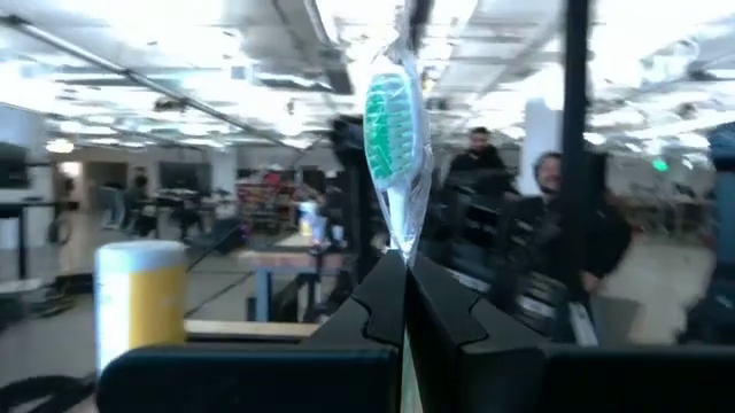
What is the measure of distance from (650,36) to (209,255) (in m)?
5.758

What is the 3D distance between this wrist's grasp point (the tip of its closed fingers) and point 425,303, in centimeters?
3.1

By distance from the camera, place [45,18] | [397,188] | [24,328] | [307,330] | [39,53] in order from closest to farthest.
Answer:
[397,188] < [307,330] < [24,328] < [45,18] < [39,53]

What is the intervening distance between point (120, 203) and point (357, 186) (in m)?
4.886

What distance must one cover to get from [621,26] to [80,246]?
6.049 meters

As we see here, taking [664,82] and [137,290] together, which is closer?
[137,290]

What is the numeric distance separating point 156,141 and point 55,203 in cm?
143.1

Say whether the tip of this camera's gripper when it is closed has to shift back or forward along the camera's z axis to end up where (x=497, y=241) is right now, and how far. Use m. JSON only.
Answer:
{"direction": "forward", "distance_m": 0.281}

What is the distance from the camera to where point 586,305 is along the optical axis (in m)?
0.626

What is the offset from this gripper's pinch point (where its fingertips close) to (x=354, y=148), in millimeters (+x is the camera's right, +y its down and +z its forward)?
(-36, -118, 496)

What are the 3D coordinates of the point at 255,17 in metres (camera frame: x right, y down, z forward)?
(-1.156, -1.939, 3.729)

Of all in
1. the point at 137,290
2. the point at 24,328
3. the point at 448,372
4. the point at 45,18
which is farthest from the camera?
the point at 45,18

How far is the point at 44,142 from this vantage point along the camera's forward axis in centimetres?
444.6

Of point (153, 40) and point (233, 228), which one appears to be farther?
point (233, 228)

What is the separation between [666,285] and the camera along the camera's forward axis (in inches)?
145.92

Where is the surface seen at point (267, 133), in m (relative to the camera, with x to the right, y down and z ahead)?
(-1.421, -1.048, 5.127)

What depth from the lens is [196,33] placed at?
3926 mm

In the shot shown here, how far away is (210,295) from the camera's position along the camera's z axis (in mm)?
3753

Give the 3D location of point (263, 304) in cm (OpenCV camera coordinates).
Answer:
(-49.2, 44.0, 171.5)

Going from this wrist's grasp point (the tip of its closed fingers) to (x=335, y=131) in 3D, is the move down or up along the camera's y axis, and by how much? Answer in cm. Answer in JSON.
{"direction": "up", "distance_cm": 14.8}

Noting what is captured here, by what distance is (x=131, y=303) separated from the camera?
487 mm

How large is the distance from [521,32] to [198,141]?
415.1cm

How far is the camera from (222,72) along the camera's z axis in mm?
4590

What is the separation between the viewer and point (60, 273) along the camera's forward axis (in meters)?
3.644

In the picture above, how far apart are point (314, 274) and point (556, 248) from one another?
4.036 feet

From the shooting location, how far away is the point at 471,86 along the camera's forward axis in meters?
4.628

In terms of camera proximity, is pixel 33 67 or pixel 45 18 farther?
pixel 33 67
